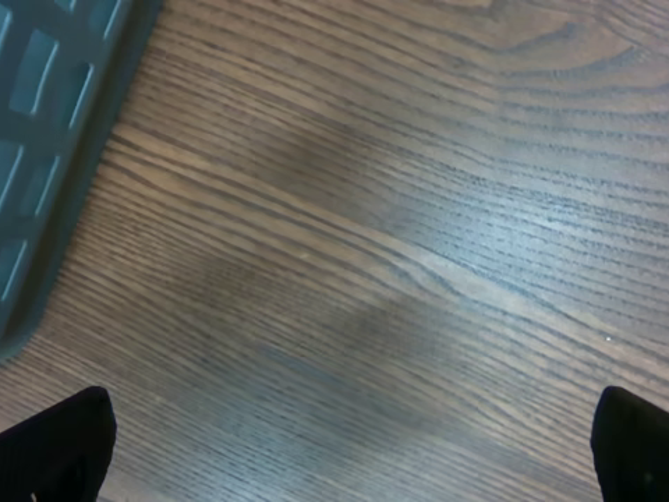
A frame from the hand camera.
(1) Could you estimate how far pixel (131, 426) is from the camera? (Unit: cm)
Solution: 22.7 cm.
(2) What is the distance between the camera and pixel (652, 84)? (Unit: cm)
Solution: 20.0 cm.
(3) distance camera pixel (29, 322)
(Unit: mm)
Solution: 216 mm.
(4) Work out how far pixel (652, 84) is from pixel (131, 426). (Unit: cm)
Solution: 29.7 cm.
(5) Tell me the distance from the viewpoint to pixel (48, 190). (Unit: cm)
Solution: 17.7 cm.
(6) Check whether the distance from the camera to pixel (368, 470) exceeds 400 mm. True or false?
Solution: False.
